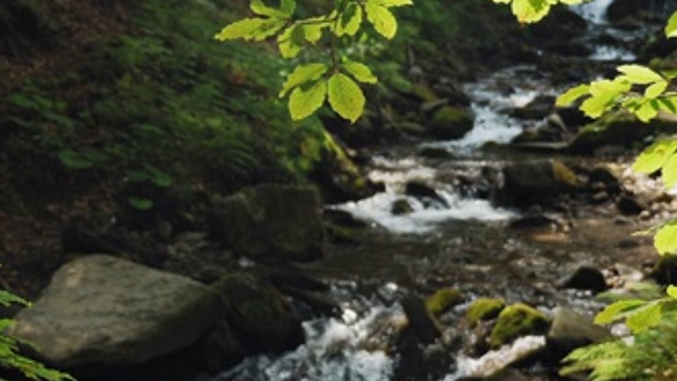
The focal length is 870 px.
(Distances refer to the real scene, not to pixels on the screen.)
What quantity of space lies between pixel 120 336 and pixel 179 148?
397 centimetres

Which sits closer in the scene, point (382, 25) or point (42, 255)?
point (382, 25)

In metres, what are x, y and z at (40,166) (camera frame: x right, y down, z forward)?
(-3.42, -0.27, 9.81)

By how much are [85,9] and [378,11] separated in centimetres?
1146

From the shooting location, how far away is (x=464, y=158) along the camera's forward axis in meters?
14.7

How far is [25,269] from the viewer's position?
8.67 metres

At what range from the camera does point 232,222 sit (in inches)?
405

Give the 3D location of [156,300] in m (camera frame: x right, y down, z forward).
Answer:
(-1.65, 0.99, 7.93)

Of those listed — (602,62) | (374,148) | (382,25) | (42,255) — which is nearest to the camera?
(382,25)

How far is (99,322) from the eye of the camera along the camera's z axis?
7526 mm

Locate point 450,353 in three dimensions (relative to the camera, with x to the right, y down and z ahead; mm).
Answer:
(1003, 1469, 8130)

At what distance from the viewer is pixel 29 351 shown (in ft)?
23.1

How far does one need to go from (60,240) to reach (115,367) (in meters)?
2.31

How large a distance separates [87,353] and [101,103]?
4.40 meters

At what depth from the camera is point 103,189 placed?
10098mm

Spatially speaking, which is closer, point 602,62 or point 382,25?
point 382,25

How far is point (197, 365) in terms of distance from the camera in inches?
316

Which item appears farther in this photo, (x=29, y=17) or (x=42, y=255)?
(x=29, y=17)

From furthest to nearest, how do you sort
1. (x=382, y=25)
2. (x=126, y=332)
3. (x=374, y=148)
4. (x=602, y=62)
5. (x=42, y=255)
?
(x=602, y=62) > (x=374, y=148) > (x=42, y=255) > (x=126, y=332) > (x=382, y=25)

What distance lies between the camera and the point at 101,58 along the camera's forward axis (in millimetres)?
11556

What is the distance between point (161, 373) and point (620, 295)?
4.36m

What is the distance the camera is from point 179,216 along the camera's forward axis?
10.4m

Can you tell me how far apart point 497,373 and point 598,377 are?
1.13 m
